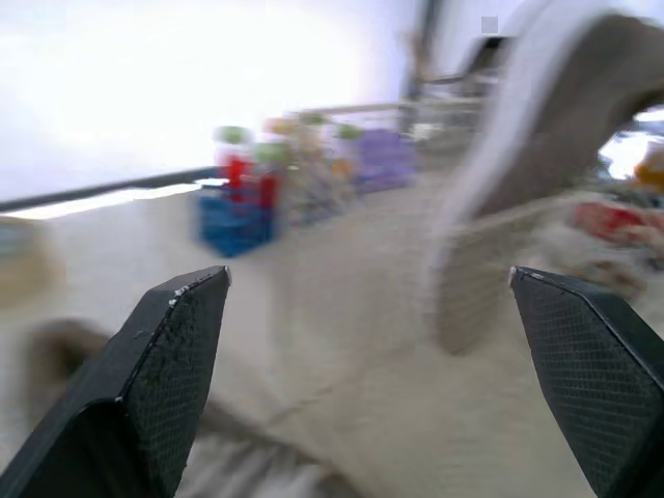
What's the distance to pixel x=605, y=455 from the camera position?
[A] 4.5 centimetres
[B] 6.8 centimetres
[B] 6.8 centimetres
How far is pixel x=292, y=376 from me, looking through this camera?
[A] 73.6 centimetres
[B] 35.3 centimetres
[B] 35.3 centimetres
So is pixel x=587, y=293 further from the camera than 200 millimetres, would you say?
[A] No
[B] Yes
[A] No
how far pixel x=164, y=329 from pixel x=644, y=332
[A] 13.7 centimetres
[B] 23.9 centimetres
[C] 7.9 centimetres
[C] 7.9 centimetres
